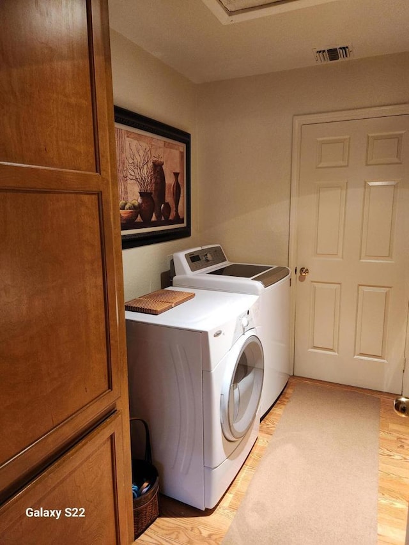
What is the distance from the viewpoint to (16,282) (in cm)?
93

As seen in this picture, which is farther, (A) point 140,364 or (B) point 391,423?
(B) point 391,423

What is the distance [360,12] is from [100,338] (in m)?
1.97

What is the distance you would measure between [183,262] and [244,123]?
1193 millimetres

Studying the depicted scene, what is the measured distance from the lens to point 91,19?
1.11 m

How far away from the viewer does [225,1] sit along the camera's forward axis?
174cm

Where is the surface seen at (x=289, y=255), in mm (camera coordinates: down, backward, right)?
(-129, -2867, 635)

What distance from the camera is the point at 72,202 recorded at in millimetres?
1092

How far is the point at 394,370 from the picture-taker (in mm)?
2719

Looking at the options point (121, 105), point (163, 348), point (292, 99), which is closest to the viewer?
point (163, 348)

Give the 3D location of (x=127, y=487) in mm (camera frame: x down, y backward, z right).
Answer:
(815, -1445, -291)

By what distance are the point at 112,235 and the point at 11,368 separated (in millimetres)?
514

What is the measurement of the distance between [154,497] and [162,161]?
1.92 metres

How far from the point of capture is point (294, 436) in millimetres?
2295

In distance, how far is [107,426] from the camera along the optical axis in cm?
129

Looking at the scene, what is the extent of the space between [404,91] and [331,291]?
139 centimetres

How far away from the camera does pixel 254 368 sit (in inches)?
85.5

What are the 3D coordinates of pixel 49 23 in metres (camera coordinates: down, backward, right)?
(-0.64, -0.98, -0.40)

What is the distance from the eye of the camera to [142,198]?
2352 millimetres

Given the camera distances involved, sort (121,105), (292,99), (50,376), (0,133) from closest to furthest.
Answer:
1. (0,133)
2. (50,376)
3. (121,105)
4. (292,99)

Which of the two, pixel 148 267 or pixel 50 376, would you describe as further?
pixel 148 267

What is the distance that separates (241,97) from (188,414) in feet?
7.44

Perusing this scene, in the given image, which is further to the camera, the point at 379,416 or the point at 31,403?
the point at 379,416
